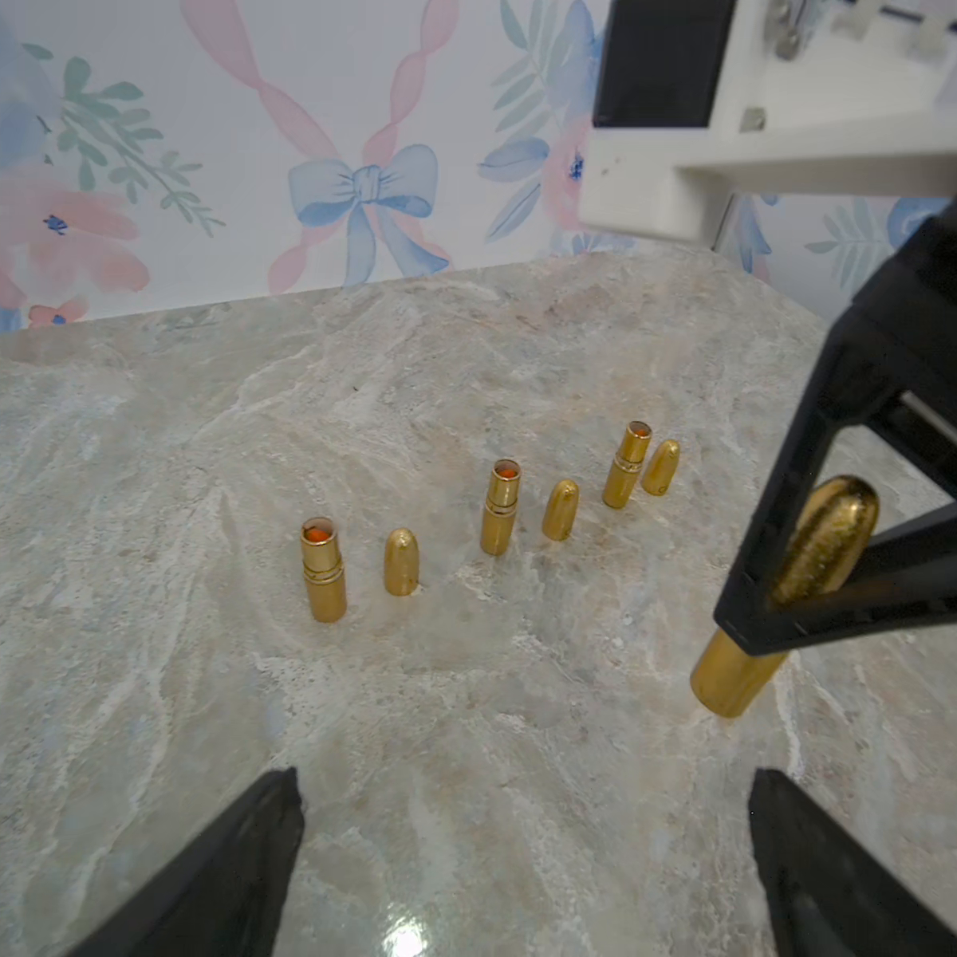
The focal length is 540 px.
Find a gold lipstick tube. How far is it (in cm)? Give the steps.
Position in the image: (635, 440)
Edges: (613, 508), (640, 421)
Span in pixels = √((640 - 613)² + (508 - 421)²) = 91 px
Real span ≈ 6.2 cm
Distance from the camera = focal length · real span / span in pixels = 540 · 6.2 / 91 = 36.8 cm
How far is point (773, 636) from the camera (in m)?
0.136
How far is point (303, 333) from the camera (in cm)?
45.5
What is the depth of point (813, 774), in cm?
26.9
